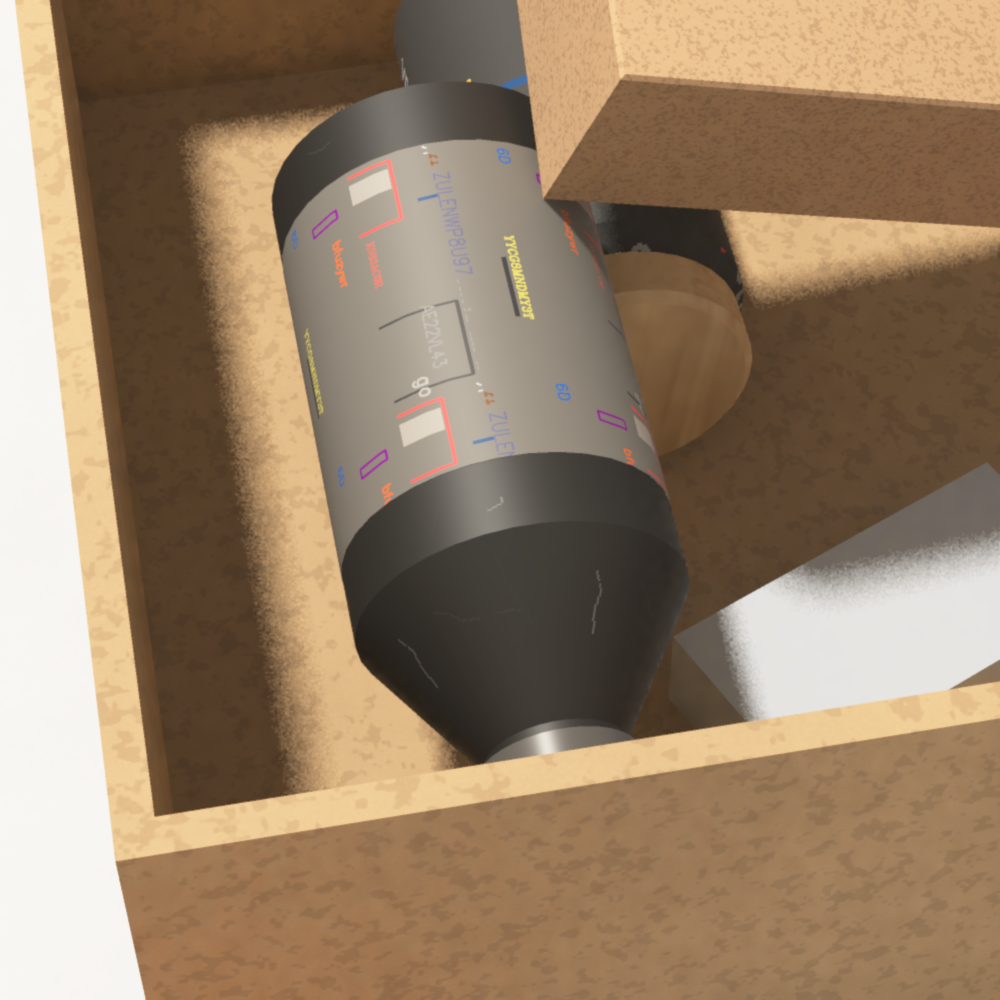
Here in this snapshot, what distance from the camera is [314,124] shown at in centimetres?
68.7

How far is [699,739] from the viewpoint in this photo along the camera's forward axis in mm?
434

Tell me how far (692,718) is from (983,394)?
0.376 ft

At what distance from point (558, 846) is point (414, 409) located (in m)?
0.10

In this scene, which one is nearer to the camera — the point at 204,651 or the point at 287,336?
the point at 204,651

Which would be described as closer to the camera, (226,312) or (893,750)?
(893,750)

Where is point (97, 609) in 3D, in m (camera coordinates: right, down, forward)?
(-0.066, 0.018, 0.450)

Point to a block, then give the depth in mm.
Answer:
[858, 618], 565 mm

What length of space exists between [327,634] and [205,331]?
92 millimetres

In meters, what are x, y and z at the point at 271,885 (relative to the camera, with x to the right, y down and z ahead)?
(-0.036, 0.061, 0.435)

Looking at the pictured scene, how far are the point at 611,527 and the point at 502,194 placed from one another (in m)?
0.07

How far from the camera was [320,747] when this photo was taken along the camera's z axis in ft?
1.88

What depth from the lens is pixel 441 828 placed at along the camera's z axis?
0.43 m

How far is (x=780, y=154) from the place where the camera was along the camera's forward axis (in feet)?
1.71

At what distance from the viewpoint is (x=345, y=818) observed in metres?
0.42

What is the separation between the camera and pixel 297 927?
1.464 feet

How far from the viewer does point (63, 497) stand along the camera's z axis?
0.62 meters

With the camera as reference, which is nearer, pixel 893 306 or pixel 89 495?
pixel 89 495
